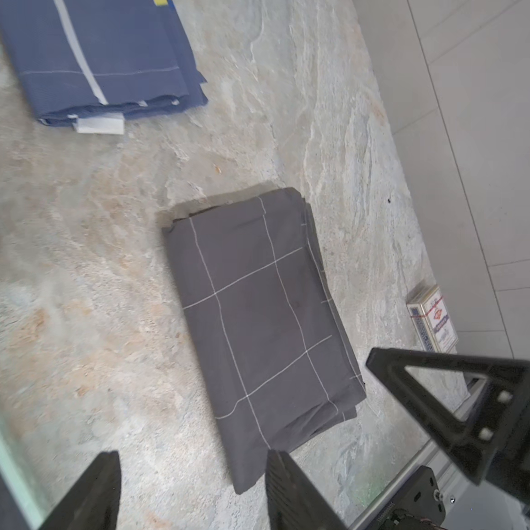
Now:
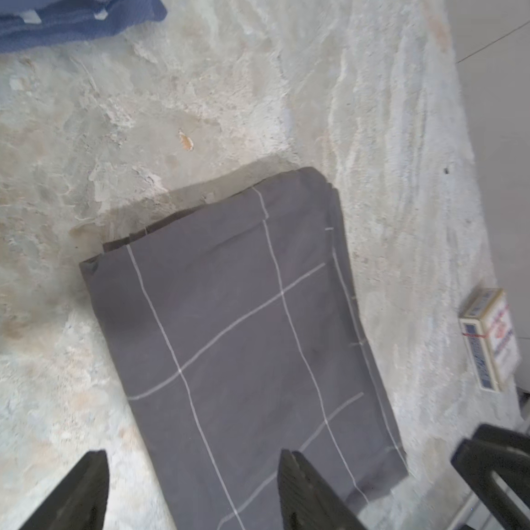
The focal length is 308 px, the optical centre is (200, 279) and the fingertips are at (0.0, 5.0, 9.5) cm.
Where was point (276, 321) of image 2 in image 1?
[271, 279]
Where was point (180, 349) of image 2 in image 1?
[215, 282]
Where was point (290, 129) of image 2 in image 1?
[279, 167]
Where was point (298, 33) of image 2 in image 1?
[283, 112]
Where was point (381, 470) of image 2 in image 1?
[347, 391]
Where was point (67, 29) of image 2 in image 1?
[159, 109]
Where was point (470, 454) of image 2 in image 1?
[377, 355]
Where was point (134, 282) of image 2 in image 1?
[192, 239]
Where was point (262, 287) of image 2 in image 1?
[263, 256]
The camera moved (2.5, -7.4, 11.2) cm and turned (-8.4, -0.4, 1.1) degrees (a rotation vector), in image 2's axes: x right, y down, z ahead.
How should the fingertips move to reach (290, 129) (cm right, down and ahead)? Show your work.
In image 1: (279, 167)
Lens distortion: small
Corrected for the turn = (279, 167) rotated by (8.4, 0.4, -1.1) degrees = (284, 111)
Parallax in y = 111 - 129 = -18 px
Pixels from centre = 111 - 279 = -168 px
Depth = (focal length * move down - pixels from centre * move ahead) / parallax = (308 * (-7.4) - (-168) * 11.2) / (-18) = (-2279.2 - (-1881.6)) / (-18) = -397.6 / (-18) = 22.1 cm
Right of the camera ≈ 6.5 cm
Down from the camera ≈ -10.2 cm
From the fingertips = (right, down, depth) - fingertips = (6.5, -10.2, 22.1) - (0.0, 5.0, 9.5) = (6.5, -15.2, 12.6) cm
Between the fingers? no
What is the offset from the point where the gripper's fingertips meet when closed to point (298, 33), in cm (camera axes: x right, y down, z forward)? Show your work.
In image 1: (283, 112)
Lens distortion: small, but non-square pixels can throw off triangulation
Estimated depth ≈ 22.4 cm
Right of the camera ≈ 7.2 cm
Down from the camera ≈ -16.8 cm
From the fingertips = (right, down, depth) - fingertips = (7.2, -16.8, 22.4) - (0.0, 5.0, 9.5) = (7.2, -21.8, 12.9) cm
Between the fingers? no
